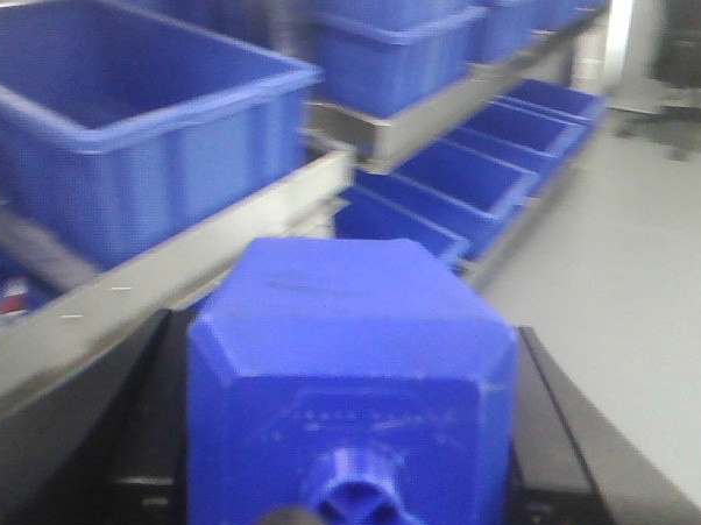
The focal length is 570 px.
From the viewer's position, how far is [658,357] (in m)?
1.774

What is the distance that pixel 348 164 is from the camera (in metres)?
0.884

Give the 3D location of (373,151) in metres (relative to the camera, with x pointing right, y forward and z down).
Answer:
(0.039, 0.989, -0.191)

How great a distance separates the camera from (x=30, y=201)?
0.655 metres

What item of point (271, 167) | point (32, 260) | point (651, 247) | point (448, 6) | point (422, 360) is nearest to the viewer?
point (422, 360)

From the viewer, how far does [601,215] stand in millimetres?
2492

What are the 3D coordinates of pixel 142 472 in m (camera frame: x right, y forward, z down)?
(-0.029, 0.081, 0.029)

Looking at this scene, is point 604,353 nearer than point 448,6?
No

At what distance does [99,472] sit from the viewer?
0.079 metres

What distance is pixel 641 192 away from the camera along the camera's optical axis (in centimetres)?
268.2

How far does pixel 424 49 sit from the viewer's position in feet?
3.289

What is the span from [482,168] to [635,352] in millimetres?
738

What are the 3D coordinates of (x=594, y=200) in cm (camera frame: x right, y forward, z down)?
(108.0, 261.1, -27.6)

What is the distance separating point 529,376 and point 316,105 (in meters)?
0.957

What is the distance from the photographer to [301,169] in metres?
0.819

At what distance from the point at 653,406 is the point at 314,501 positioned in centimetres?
178.4

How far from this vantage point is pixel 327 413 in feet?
0.248

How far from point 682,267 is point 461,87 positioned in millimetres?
1461

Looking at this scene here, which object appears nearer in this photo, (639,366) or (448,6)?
(448,6)

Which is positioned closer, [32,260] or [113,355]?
[113,355]

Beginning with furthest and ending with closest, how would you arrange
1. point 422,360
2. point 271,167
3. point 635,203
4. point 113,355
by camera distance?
1. point 635,203
2. point 271,167
3. point 113,355
4. point 422,360

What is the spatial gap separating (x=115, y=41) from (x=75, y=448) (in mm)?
1026
